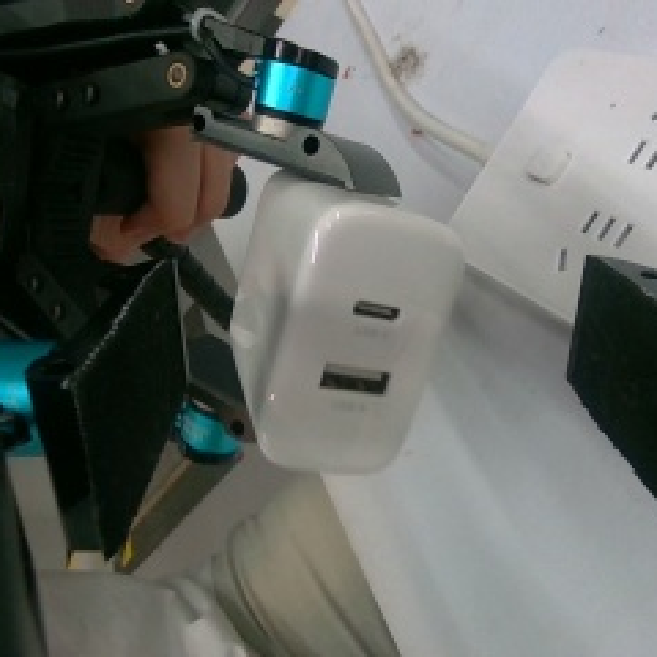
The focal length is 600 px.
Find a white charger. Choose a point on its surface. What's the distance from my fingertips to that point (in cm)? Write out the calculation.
Where the fingertips would meet: pixel (377, 362), depth ≈ 11.2 cm
White charger: pixel (354, 269), depth ≈ 9.5 cm
Forward = object depth - fingertip depth = 9.5 - 11.2 = -1.7 cm
Right of the fingertips ≈ -0.5 cm
Down from the fingertips ≈ -1.6 cm
Straight-line distance = √(forward² + right² + down²) = √((-1.7)² + (-0.5)² + (-1.6)²) = 2.4 cm
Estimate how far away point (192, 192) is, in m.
0.200
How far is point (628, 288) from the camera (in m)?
0.096
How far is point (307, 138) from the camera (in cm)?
11.5
